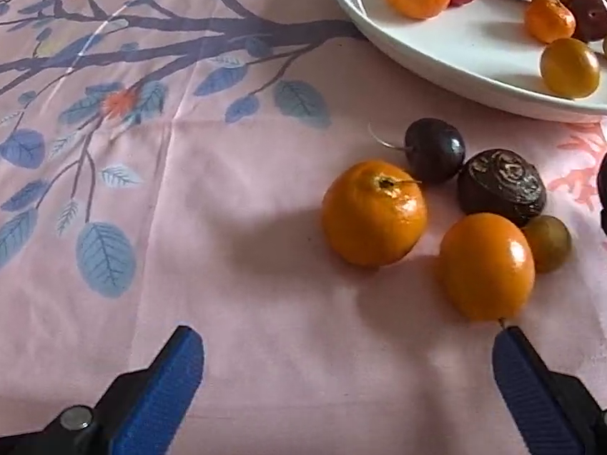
Would the horizontal pixel coordinate of the centre be larger than that of the white plate at x=475, y=51?
(A) no
(B) yes
Answer:
A
If the dark brown round fruit at x=502, y=183 were moved halfway toward the orange at x=375, y=206, would it then be left of the orange at x=375, y=206 in the camera's view?
(A) yes
(B) no
Answer:
B
Seen from in front of a backlit sign showing this photo, does the orange at x=375, y=206 appear to the right or left of the dark brown round fruit at x=502, y=183?
(A) left
(B) right
Answer:
A
To spot the white plate at x=475, y=51 near the beginning of an edge-to-edge sweep of the photo, should the sweep begin at the left or right edge?
(A) right
(B) left
Answer:
A
